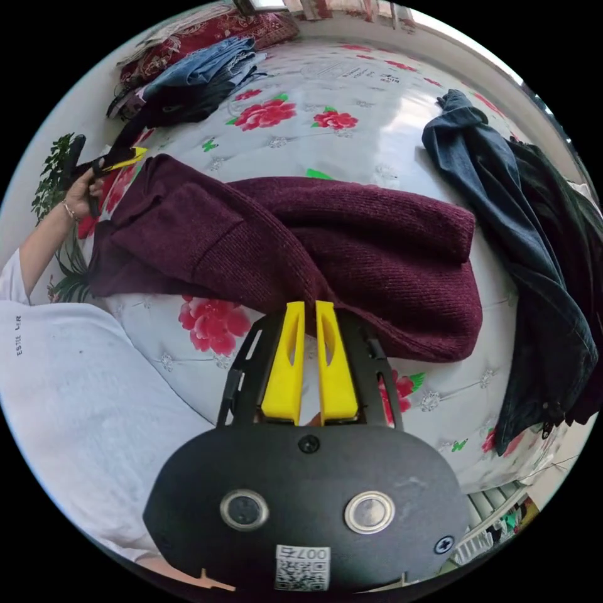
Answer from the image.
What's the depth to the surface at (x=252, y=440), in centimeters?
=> 4.4 cm.
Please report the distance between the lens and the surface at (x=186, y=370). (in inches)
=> 9.2 in.
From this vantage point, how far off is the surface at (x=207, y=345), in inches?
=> 8.9 in.
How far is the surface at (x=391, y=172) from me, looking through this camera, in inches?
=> 7.9 in.
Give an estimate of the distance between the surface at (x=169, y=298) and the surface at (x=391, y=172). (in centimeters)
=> 40.1 cm.
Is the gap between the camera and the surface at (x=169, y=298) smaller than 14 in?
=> Yep.
